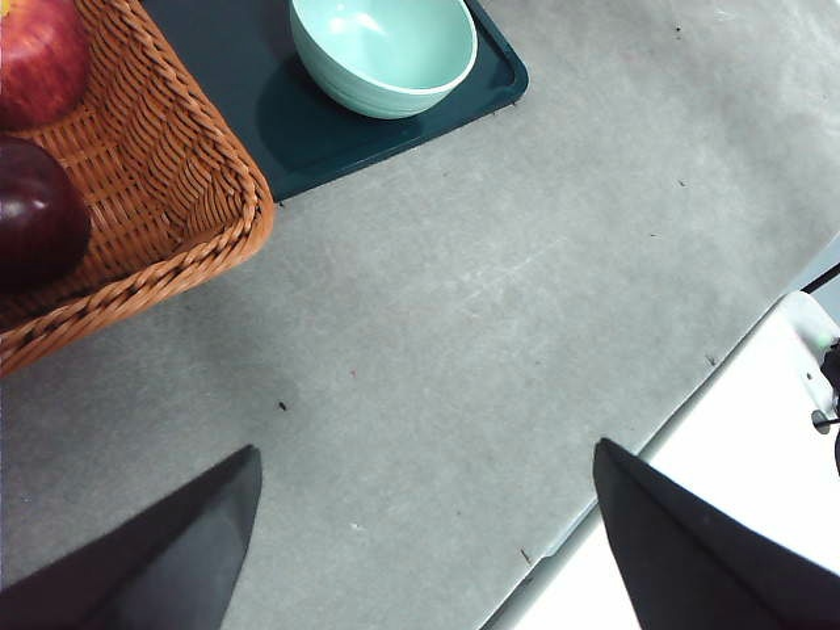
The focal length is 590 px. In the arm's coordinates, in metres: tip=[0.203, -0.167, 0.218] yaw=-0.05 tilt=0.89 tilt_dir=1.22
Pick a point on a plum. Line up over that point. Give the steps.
Plum: pixel (38, 217)
Spot straight below the gripper: (293, 555)
Error right in the image ~ -0.123 m
Error up in the image ~ 0.117 m
Image right, in the arm's axes = (cos(yaw), sin(yaw)) = (cos(-0.05), sin(-0.05)) = (0.999, -0.050)
Image up, in the arm's axes = (-sin(yaw), cos(yaw)) = (0.050, 0.999)
Move = error right * image right + error up * image up = -0.123 * (0.999, -0.050) + 0.117 * (0.050, 0.999) = (-0.117, 0.123) m
Target = tip + move = (0.203, -0.167) + (-0.117, 0.123) = (0.086, -0.044) m
Length of the move = sqrt((-0.117)**2 + 0.123**2) = 0.170 m
Already lined up (within 0.02 m)? 0.170 >= 0.02, so no
